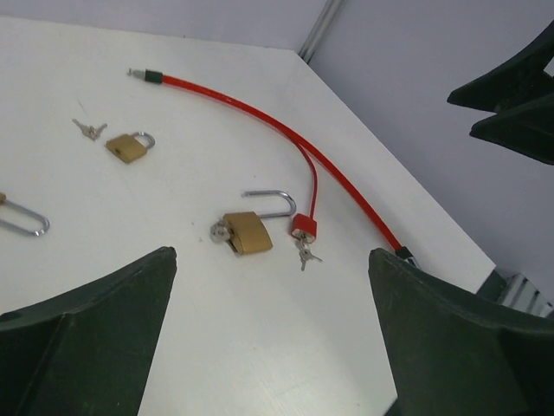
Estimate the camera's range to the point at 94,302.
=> about 8.6cm
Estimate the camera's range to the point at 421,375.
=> about 9.7cm
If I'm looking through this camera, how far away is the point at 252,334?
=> about 34.8cm
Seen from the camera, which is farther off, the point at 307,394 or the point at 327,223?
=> the point at 327,223
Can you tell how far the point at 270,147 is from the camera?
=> about 56.5cm
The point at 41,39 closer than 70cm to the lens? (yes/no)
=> yes
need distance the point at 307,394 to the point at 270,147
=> about 37.4cm
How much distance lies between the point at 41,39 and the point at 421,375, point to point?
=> about 61.6cm
